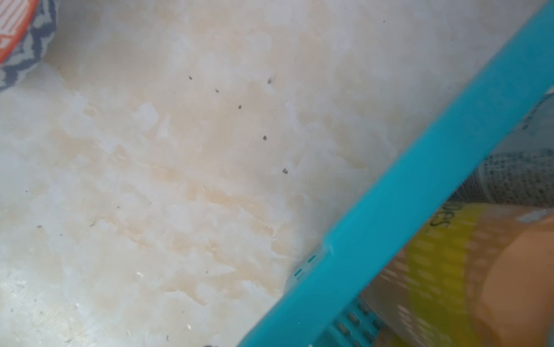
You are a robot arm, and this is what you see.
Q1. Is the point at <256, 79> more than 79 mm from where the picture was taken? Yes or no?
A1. yes

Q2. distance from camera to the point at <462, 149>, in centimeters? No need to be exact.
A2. 8 cm

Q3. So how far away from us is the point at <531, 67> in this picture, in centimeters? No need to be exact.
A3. 9 cm

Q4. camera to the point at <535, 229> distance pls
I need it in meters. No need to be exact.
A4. 0.09 m

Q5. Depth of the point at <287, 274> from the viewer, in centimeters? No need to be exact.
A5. 18 cm

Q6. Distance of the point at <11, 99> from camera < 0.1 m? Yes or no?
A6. no

